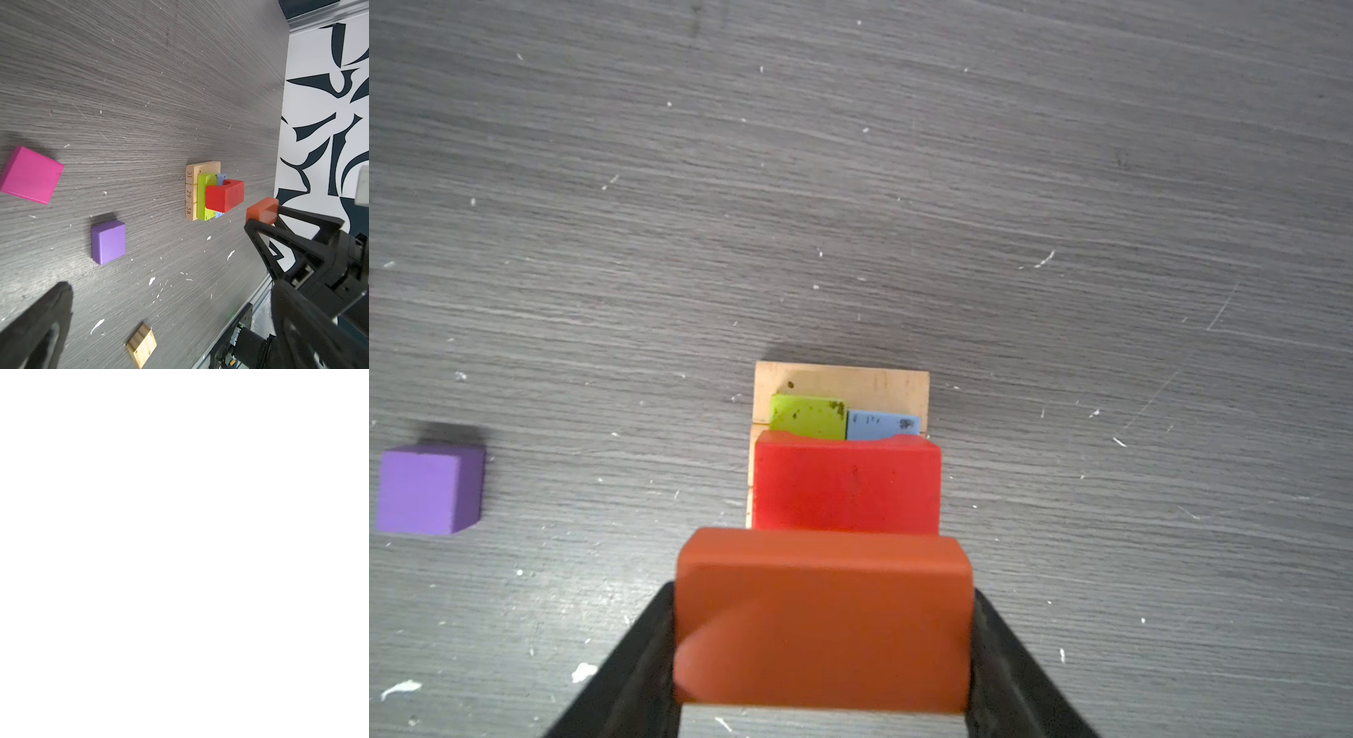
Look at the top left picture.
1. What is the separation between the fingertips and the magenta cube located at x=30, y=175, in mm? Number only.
114
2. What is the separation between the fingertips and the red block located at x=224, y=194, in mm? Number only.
182
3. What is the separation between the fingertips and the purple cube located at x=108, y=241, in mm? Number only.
109
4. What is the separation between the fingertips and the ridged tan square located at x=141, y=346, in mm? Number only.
201
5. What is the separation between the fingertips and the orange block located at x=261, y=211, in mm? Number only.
173
